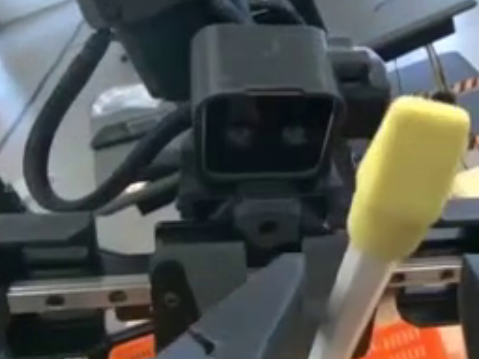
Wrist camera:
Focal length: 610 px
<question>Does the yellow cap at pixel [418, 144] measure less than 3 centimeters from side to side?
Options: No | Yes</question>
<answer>Yes</answer>
